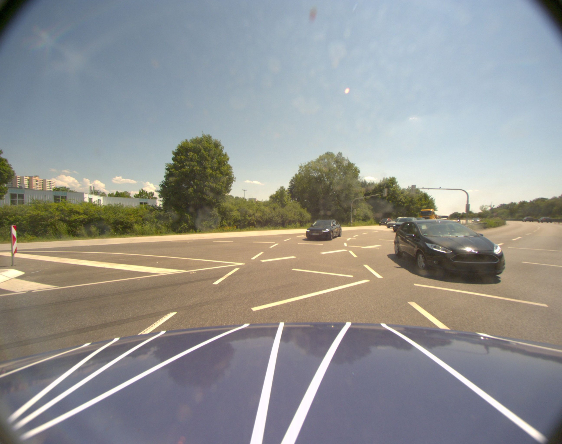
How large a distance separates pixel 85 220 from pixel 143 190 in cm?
6797

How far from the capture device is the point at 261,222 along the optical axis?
30423 millimetres

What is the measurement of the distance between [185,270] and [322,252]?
6.11m

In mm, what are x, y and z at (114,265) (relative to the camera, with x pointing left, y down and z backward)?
(6406, 1577, -7535)

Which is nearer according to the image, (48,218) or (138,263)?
(138,263)

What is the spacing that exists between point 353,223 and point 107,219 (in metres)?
37.4

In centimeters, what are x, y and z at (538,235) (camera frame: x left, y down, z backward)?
(-2054, 95, -1580)

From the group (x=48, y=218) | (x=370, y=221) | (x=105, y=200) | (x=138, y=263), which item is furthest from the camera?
(x=105, y=200)

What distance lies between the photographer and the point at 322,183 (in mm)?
42388

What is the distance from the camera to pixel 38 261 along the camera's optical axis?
841 cm

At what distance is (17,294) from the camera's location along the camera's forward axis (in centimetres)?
481

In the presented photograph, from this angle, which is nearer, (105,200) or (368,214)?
(368,214)

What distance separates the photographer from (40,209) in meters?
19.6

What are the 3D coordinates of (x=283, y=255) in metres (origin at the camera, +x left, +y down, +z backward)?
(-0.08, 1.44, -9.22)

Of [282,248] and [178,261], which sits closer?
[178,261]

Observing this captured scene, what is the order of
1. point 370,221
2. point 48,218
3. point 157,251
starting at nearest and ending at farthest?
point 157,251 → point 48,218 → point 370,221

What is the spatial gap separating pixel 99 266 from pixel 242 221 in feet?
69.1

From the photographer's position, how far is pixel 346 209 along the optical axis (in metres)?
45.9

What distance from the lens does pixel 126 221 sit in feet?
70.1

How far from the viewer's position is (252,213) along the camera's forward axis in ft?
101

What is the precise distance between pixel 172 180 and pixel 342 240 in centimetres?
2156

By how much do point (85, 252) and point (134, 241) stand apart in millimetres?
4817

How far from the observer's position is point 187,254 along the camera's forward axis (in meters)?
9.58
